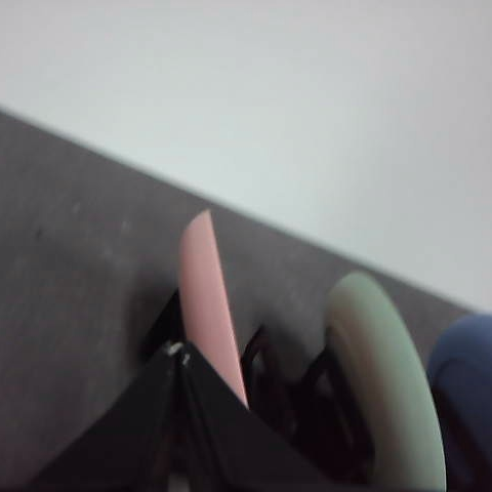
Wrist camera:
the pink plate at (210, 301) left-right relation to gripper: right
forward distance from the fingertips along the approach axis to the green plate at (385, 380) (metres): 0.16
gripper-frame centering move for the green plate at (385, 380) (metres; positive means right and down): (0.14, 0.12)
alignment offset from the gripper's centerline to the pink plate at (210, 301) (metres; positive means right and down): (0.02, 0.05)
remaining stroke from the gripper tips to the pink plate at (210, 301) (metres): 0.13
